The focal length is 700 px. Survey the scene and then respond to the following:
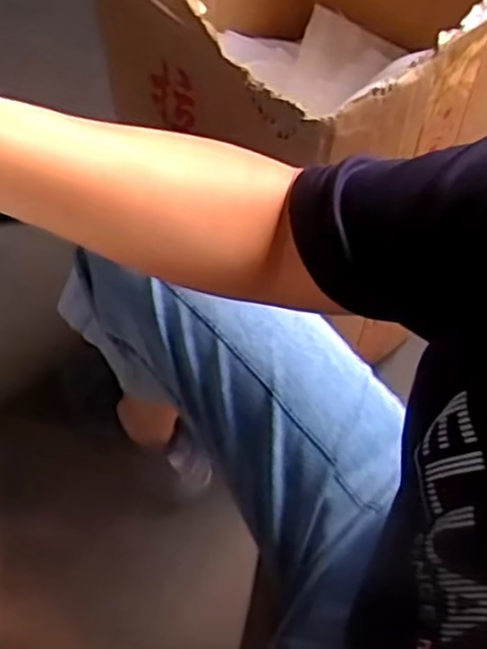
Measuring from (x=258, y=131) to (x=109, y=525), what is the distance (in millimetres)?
580

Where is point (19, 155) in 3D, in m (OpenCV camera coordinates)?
(-0.091, -0.069, 0.280)

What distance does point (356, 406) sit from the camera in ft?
1.736

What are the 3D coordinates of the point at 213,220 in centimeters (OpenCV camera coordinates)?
(-1.4, -4.9, 33.2)

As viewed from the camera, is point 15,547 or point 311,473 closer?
point 311,473

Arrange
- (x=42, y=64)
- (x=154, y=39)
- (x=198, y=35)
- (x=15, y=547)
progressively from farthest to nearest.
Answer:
(x=42, y=64)
(x=15, y=547)
(x=154, y=39)
(x=198, y=35)

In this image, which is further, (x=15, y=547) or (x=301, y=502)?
(x=15, y=547)

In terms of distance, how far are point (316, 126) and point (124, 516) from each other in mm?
604

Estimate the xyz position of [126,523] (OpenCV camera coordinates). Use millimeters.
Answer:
(-149, 254, 894)

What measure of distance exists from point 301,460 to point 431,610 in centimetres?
22.7

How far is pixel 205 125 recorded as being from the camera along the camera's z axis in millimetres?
540

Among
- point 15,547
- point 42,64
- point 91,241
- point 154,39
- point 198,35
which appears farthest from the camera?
point 42,64

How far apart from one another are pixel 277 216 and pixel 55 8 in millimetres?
1338

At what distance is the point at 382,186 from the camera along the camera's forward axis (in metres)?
0.315

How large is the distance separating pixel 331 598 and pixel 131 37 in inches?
18.01

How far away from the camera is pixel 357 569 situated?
45.3 cm

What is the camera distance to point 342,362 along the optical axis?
536 millimetres

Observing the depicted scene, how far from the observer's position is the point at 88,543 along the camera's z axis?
2.874ft

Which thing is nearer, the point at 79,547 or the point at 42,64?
the point at 79,547

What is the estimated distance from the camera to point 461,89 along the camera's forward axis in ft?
1.766

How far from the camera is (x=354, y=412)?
52.8 cm

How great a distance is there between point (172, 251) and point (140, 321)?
0.213m

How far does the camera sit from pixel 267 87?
1.528ft
